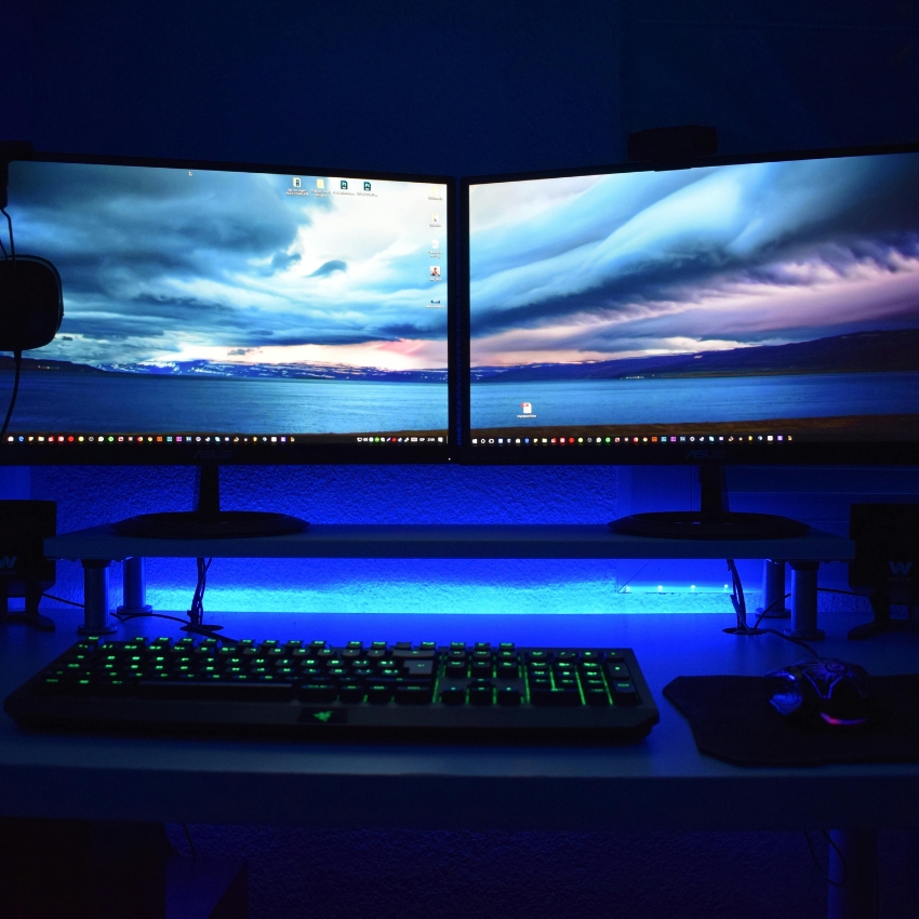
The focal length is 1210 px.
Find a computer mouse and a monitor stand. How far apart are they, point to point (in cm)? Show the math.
Computer mouse: pixel (824, 692), depth ≈ 96.5 cm
Monitor stand: pixel (709, 517), depth ≈ 125.6 cm
Gap across the image ≈ 13.0 cm
Depth gap = 125.6 - 96.5 = 29.1 cm
Straight-line distance = √(gap across the image² + depth gap²) = √(13.0² + 29.1²) = 31.9 cm
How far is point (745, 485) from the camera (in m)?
1.401
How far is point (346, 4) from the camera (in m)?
1.440
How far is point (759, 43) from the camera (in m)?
1.417
